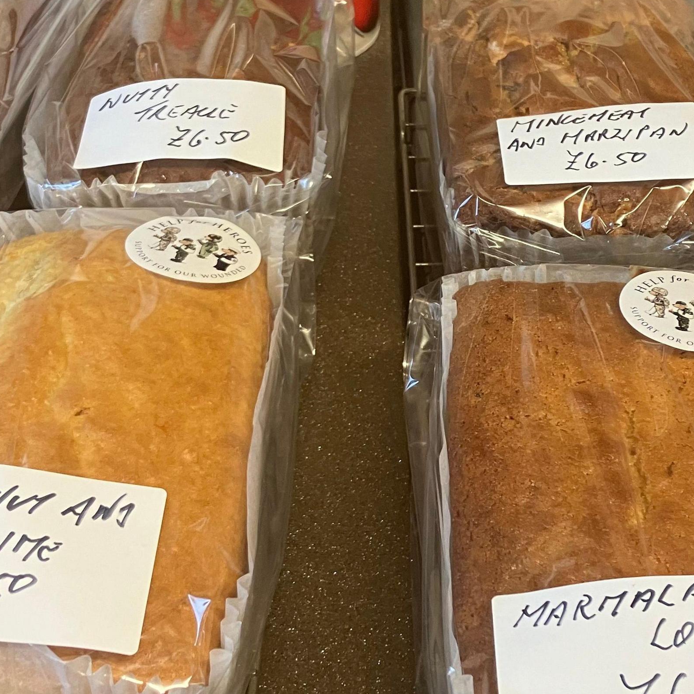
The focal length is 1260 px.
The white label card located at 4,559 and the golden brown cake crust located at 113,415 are 5 cm apart.
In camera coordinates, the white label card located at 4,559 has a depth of 32 cm.
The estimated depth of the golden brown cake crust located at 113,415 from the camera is 35 cm.
